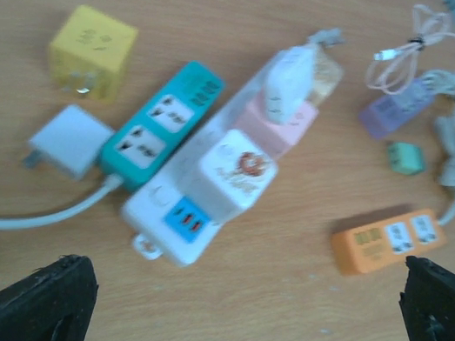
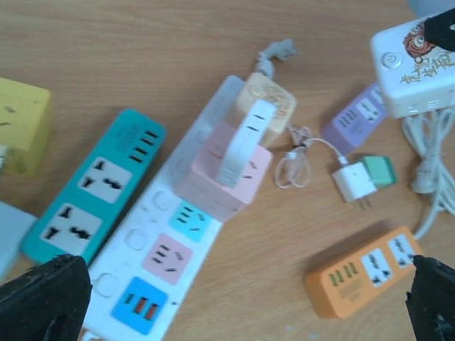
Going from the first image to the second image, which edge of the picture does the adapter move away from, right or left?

left

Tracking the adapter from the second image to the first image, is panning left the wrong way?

no

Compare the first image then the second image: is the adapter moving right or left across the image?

right

